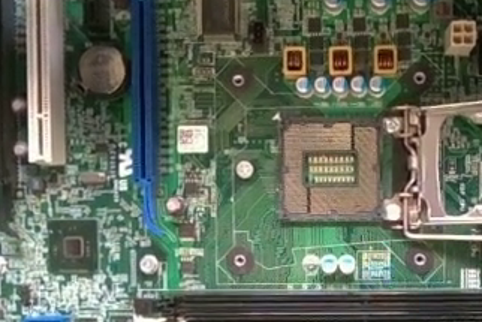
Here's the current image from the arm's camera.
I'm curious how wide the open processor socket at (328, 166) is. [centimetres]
4.0

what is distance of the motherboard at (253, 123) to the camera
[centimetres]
24.8

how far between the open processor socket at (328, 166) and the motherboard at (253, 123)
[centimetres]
3.6

